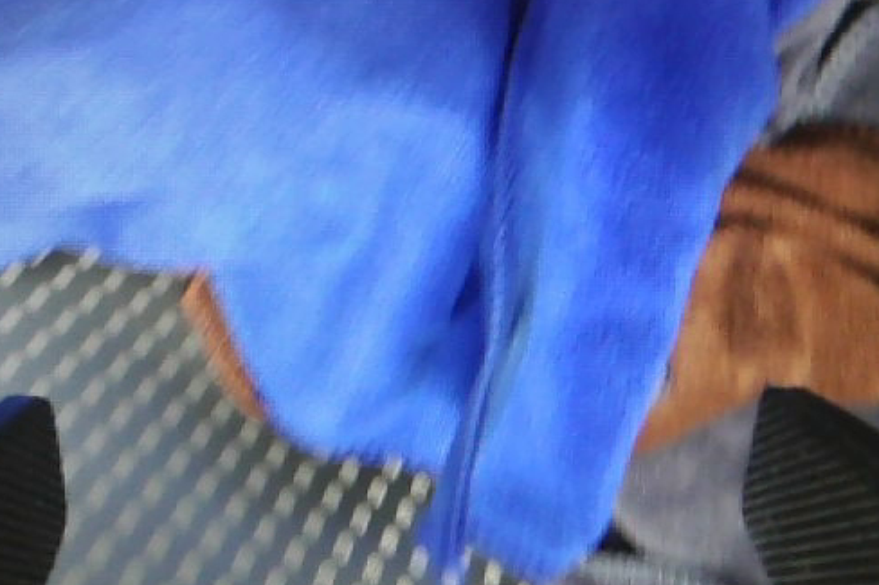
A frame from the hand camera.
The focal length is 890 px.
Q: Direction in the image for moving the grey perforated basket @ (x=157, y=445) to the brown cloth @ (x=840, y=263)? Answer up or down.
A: up
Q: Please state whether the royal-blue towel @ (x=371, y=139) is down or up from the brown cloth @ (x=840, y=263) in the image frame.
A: up
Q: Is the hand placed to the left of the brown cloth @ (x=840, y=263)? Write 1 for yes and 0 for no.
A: 1
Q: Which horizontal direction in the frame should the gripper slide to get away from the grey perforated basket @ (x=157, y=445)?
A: right
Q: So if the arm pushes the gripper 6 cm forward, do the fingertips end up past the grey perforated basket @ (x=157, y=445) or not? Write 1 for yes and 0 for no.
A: 0
